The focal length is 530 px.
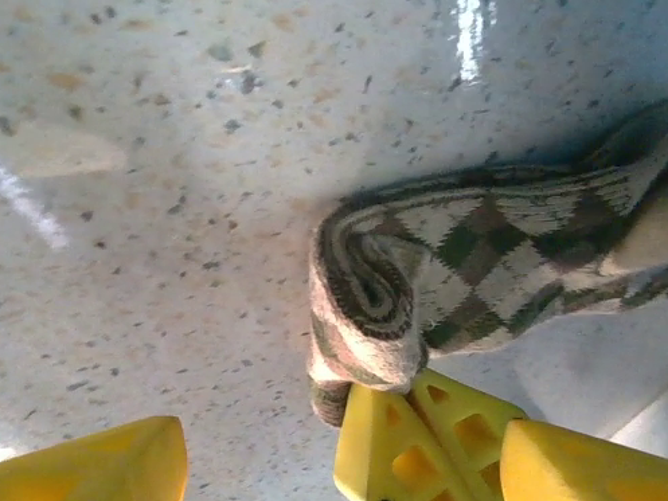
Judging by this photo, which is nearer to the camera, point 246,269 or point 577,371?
point 246,269

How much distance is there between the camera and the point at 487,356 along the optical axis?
22.3 cm

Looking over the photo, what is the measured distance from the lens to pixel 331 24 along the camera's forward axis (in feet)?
0.302

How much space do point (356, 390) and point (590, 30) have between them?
0.110 meters

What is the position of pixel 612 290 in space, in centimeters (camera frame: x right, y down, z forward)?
(9.5, 1.4, 17.7)

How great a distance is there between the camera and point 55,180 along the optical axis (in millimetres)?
95

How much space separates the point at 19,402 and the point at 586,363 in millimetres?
260

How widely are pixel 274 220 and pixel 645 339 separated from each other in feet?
0.829

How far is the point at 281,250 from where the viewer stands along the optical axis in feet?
0.425

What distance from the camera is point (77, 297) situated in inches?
4.60

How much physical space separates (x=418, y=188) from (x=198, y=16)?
66mm

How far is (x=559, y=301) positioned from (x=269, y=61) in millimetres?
129

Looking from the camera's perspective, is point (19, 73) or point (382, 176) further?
point (382, 176)

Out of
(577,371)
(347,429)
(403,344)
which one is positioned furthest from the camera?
(577,371)

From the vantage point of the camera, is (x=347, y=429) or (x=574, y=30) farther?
(x=347, y=429)

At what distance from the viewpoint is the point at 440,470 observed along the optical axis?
13.3 centimetres

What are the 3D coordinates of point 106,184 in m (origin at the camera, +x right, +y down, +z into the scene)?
(-0.043, -0.012, 0.099)

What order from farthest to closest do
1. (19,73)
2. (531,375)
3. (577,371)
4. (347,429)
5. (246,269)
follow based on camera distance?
(577,371), (531,375), (347,429), (246,269), (19,73)

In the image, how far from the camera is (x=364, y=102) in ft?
0.350

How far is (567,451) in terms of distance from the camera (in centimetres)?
7.5

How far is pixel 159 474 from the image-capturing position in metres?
0.081

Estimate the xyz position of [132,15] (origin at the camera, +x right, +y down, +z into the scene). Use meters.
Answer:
(-0.031, -0.036, 0.080)

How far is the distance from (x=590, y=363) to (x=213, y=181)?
24.9 centimetres
